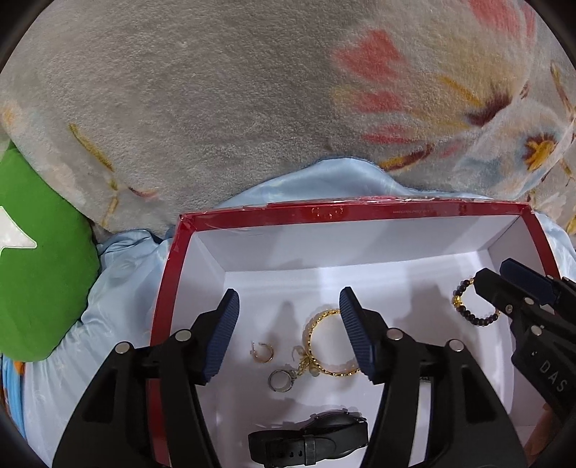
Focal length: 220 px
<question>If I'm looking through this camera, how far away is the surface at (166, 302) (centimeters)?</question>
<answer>11.6 cm</answer>
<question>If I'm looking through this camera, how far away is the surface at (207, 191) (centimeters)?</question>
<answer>20.9 cm</answer>
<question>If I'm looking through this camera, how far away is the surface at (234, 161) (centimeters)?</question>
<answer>18.3 cm</answer>
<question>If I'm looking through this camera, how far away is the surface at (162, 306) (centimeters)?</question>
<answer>11.2 cm</answer>
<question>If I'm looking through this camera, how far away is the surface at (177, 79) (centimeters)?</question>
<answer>10.7 cm</answer>
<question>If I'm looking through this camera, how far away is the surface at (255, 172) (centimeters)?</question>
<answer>19.7 cm</answer>
